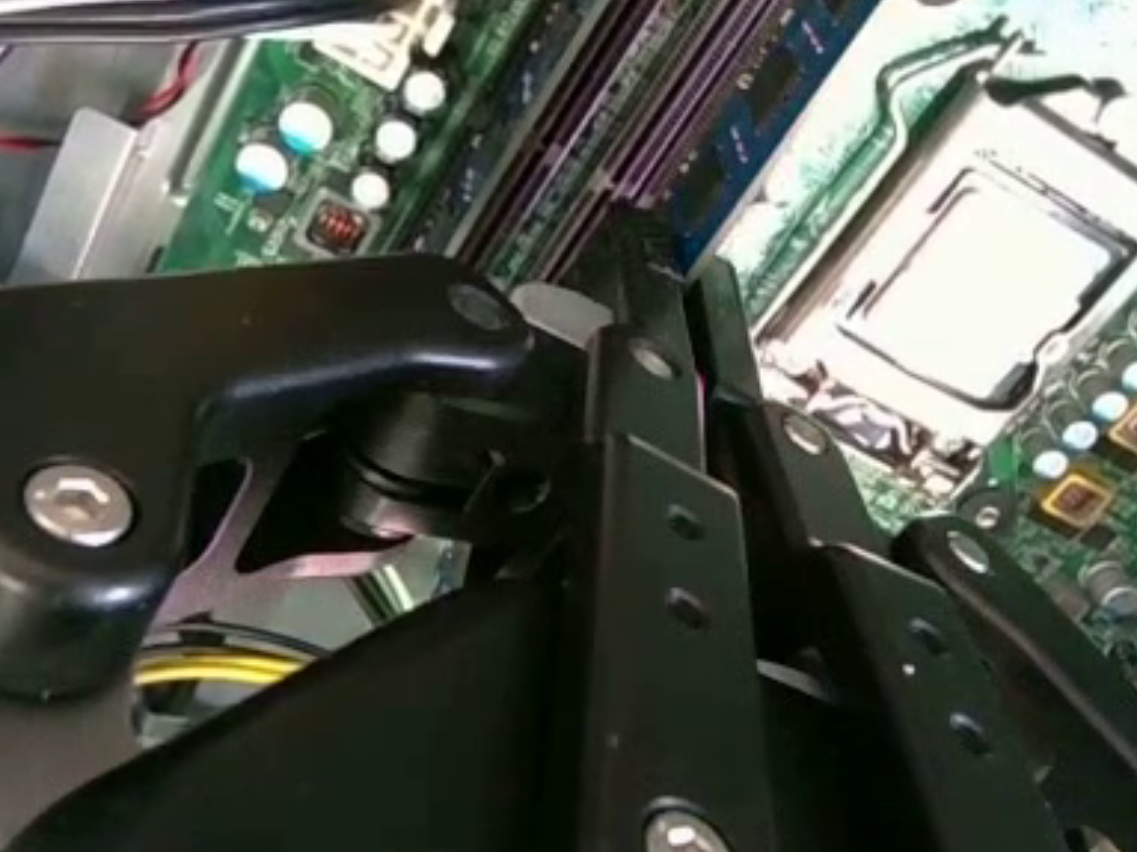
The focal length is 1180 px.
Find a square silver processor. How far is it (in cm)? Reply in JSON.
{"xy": [1007, 241], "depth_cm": 18.8}
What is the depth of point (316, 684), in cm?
7.5
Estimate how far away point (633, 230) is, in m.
0.165
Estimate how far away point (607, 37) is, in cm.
16.6
